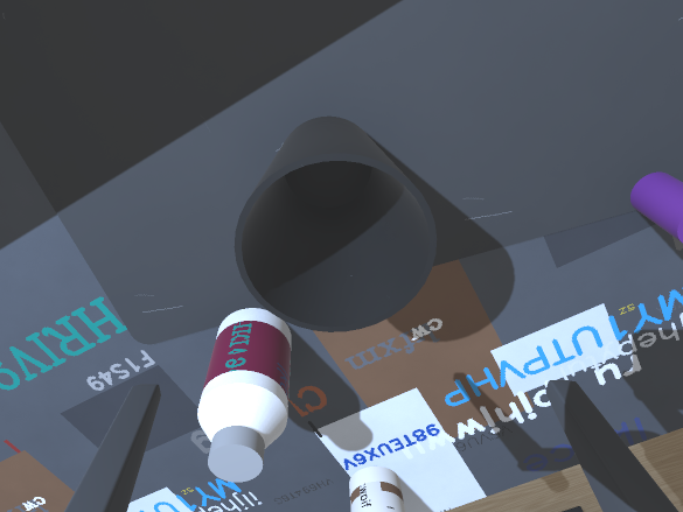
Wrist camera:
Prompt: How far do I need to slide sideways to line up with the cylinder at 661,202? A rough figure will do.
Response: Right: 0.19 m.

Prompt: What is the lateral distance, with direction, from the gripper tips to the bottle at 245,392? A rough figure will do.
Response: Left: 0.05 m.

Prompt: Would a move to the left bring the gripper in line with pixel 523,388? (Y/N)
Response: N.

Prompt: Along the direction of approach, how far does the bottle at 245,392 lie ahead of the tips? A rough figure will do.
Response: 0.12 m.

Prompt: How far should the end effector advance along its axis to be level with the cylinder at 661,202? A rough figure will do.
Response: 0.17 m.

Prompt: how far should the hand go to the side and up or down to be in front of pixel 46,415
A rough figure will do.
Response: Left: 0.22 m; down: 0.23 m.

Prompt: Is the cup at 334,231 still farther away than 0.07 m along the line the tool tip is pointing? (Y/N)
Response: Y.

